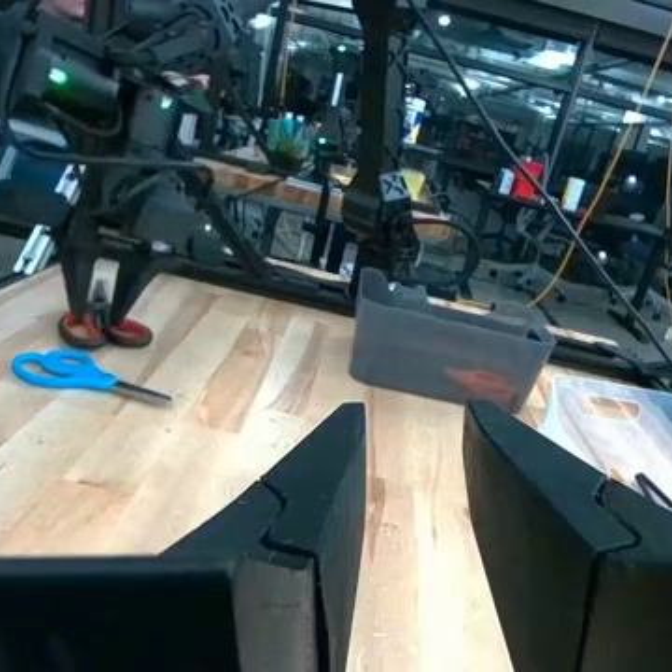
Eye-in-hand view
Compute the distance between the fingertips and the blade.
0.414 meters

